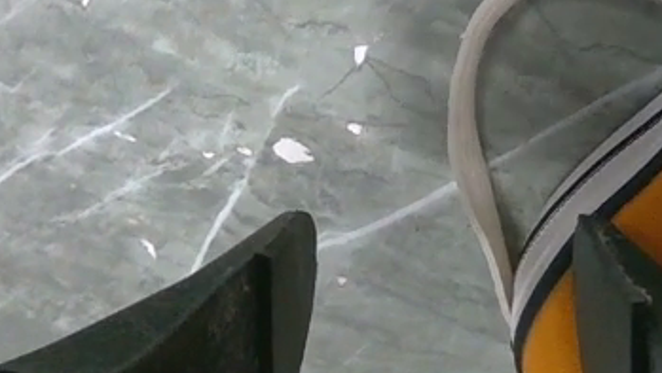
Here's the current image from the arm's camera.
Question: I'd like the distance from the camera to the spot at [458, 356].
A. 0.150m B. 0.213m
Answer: B

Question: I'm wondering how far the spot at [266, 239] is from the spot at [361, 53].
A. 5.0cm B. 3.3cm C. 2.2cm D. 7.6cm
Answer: A

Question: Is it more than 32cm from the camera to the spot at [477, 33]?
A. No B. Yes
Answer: A

